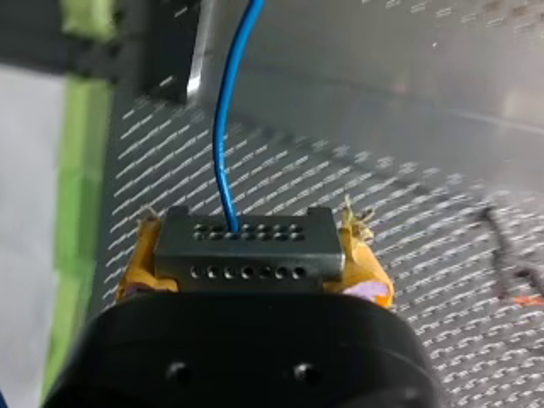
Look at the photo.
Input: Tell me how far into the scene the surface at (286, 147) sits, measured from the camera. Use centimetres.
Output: 47.6
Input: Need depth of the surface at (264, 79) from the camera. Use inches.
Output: 18.2
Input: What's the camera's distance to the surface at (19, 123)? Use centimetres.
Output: 54.8
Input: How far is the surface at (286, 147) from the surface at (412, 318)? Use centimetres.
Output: 20.6
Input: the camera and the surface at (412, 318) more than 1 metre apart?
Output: No.
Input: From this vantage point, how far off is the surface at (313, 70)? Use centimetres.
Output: 44.9
